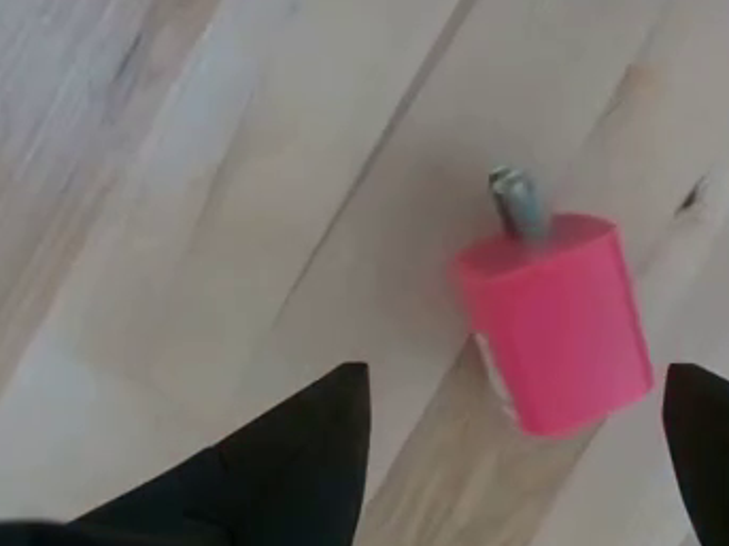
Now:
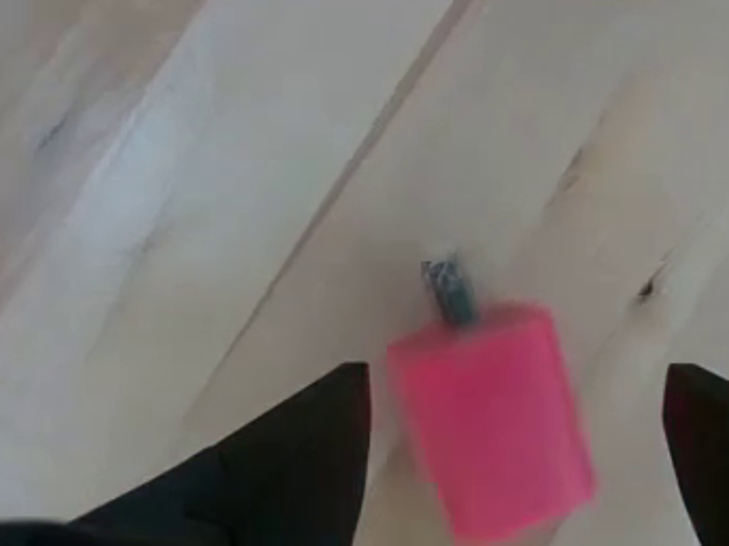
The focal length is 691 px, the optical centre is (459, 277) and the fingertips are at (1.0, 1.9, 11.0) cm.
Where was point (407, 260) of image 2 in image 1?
[471, 172]
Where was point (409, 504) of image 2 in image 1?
[475, 404]
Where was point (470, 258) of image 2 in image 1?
[529, 170]
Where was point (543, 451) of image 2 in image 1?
[611, 349]
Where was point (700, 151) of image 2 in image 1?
out of view
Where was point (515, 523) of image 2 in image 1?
[577, 418]
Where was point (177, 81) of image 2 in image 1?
[241, 7]
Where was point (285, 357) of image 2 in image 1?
[361, 273]
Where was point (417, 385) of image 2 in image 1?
[482, 292]
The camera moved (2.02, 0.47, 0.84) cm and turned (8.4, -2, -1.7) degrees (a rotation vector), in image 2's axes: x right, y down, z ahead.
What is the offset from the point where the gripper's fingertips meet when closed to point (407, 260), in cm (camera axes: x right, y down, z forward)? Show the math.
In image 1: (471, 172)
Lens distortion: small
Without the rotation = (471, 172) rotated by (-8.4, 2, 1.7) degrees = (497, 275)
Disparity in x = 497 − 407 = 90 px
Pixels from centre = 497 − 459 = 38 px
Depth = (focal length × move right − pixels from centre × move ahead) / disparity = (691 × 2.02 − 38 × 0.84) / 90 = (1395.82 − 31.92) / 90 = 1363.9 / 90 = 15.2 cm
Right of the camera = (x − centre x) × depth / focal length = (407 − 459) × 15.2 / 691 = -1.1 cm
Down from the camera = (y − centre y) × depth / focal length = (260 − 277) × 15.2 / 691 = -0.4 cm
From the fingertips = (right, down, depth) − fingertips = (-1.1, -0.4, 15.2) − (1.0, 1.9, 11.0) = (-2.1, -2.3, 4.2) cm
Is that point where the fingertips would close? no
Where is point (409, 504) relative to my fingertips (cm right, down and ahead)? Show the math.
In image 1: (475, 404)
Lens distortion: small
Without the rotation = (475, 404) rotated by (-8.4, 2, 1.7) degrees = (495, 513)
Disparity in x = 495 − 409 = 86 px
Pixels from centre = 495 − 459 = 36 px
Depth = (focal length × move right − pixels from centre × move ahead) / disparity = (691 × 2.02 − 36 × 0.84) / 86 = (1395.82 − 30.24) / 86 = 1365.58 / 86 = 15.9 cm
Right of the camera = (x − centre x) × depth / focal length = (409 − 459) × 15.9 / 691 = -1.2 cm
Down from the camera = (y − centre y) × depth / focal length = (504 − 277) × 15.9 / 691 = 5.2 cm
From the fingertips = (right, down, depth) − fingertips = (-1.2, 5.2, 15.9) − (1.0, 1.9, 11.0) = (-2.2, 3.3, 4.9) cm
Is that point where the fingertips would close? no
